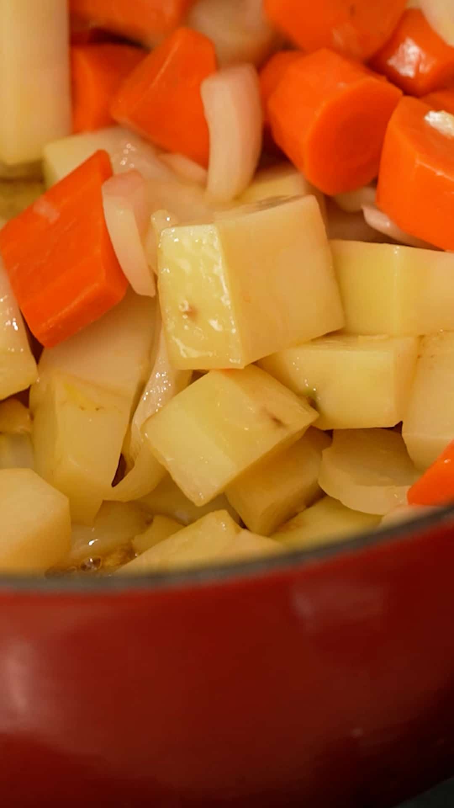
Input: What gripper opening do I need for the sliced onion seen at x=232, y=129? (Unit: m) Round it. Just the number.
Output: 0.01
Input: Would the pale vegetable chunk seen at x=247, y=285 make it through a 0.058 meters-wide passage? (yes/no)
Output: Yes
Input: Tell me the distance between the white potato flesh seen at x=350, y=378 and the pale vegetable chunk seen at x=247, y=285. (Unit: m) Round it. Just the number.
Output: 0.02
